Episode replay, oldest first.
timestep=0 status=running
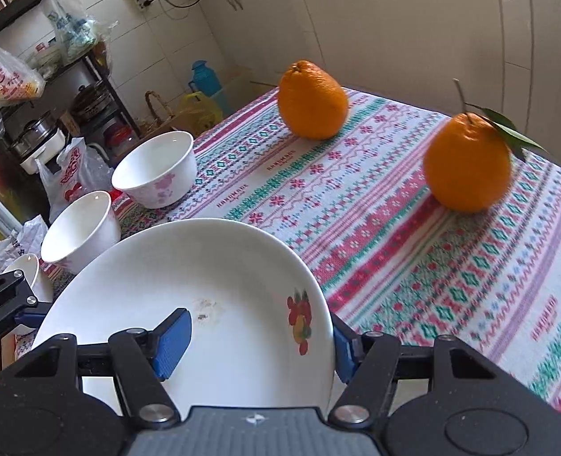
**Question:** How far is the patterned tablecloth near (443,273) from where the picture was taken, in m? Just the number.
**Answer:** 0.230

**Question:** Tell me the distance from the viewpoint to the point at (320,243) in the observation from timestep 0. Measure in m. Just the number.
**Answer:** 0.283

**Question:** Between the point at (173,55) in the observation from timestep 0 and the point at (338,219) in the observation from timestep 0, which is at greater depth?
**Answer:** point at (173,55) in the observation from timestep 0

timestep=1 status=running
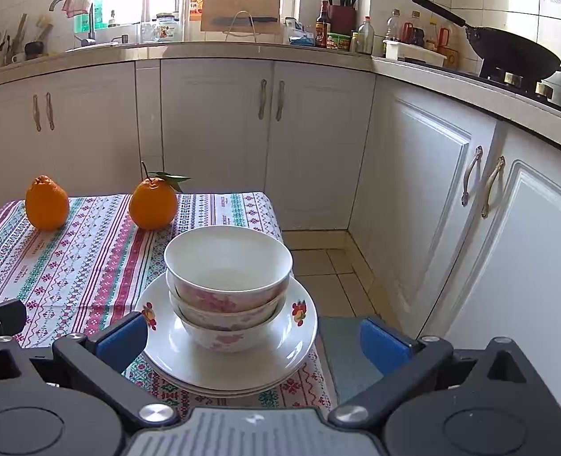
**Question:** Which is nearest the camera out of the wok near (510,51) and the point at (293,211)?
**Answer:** wok near (510,51)

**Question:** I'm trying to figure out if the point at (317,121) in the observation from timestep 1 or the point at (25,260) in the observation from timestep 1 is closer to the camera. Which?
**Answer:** point at (25,260) in the observation from timestep 1

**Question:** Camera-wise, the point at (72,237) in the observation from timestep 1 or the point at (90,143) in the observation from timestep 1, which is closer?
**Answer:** point at (72,237) in the observation from timestep 1

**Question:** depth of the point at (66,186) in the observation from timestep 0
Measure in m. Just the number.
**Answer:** 1.167

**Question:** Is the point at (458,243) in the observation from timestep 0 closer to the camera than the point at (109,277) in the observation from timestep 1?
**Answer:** Yep

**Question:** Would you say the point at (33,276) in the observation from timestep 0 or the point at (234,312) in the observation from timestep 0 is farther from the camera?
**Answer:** point at (33,276) in the observation from timestep 0

